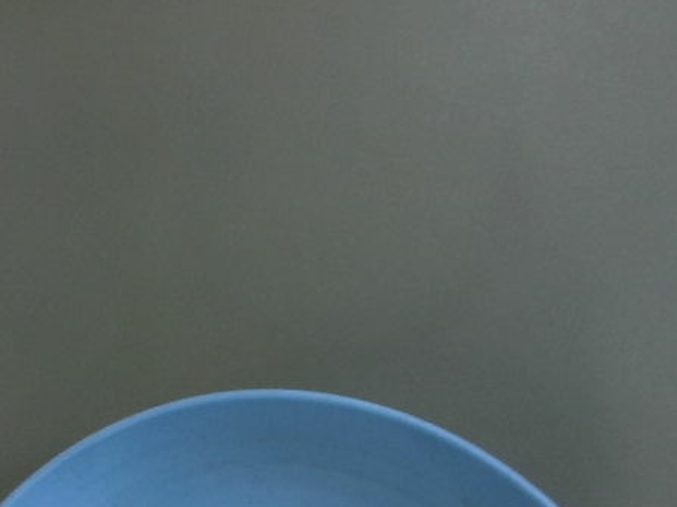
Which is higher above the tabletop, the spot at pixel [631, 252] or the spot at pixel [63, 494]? The spot at pixel [63, 494]
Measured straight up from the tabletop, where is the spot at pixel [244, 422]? About 2.1 cm
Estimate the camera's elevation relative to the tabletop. About 22.2 cm
